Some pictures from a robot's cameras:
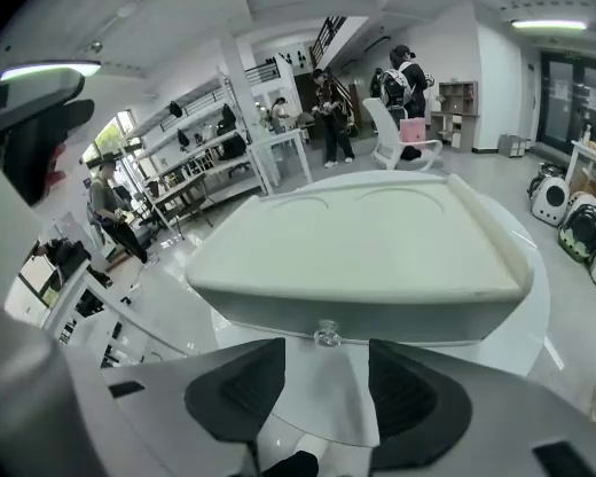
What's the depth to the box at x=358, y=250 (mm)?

100 mm

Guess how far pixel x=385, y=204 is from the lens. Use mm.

128 mm

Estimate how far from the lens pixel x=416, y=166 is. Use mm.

1048 mm

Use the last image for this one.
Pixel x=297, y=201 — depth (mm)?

181 mm

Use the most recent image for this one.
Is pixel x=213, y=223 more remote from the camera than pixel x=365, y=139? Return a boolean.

false

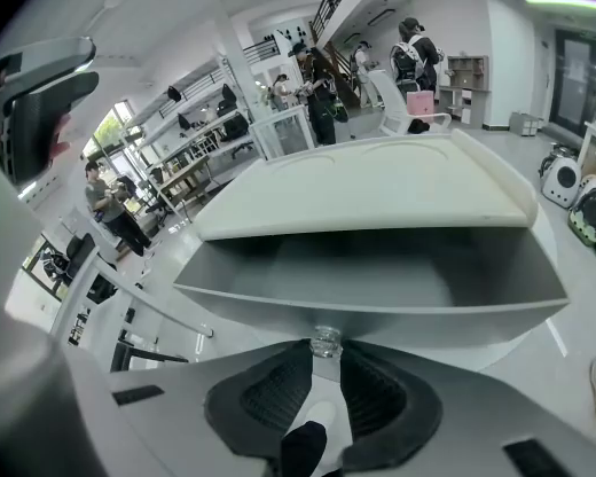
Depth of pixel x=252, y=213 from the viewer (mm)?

129 mm

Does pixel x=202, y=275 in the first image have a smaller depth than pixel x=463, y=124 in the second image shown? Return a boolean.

true

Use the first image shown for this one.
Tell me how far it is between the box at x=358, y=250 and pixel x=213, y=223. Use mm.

2782 mm

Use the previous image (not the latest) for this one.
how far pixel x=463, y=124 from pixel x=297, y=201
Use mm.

3972 mm

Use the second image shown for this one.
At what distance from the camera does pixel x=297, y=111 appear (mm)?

1689 mm

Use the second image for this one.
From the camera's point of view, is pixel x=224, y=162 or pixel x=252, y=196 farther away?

pixel x=224, y=162

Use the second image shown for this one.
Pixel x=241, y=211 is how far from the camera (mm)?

139 mm

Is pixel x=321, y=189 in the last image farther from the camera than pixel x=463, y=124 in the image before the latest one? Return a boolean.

false

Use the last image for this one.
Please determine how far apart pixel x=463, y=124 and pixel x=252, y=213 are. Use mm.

4238 mm

